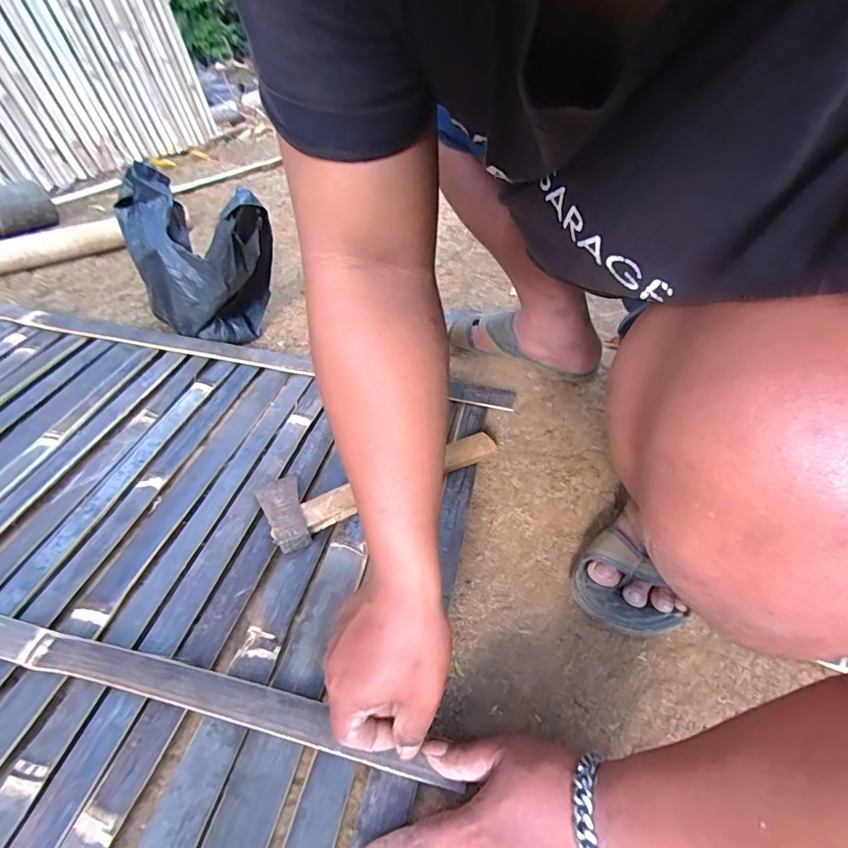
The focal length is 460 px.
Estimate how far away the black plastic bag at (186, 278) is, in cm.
68.5
